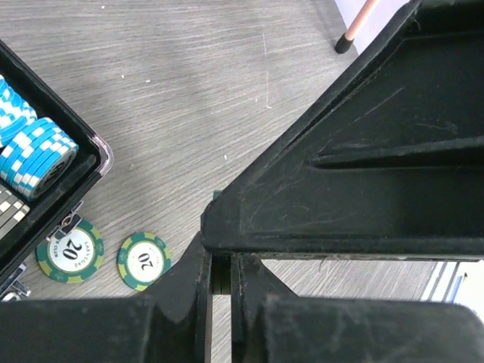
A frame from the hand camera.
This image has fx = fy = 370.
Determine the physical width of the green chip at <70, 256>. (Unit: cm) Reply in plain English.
The real-world width of the green chip at <70, 256> is close to 3.8 cm.
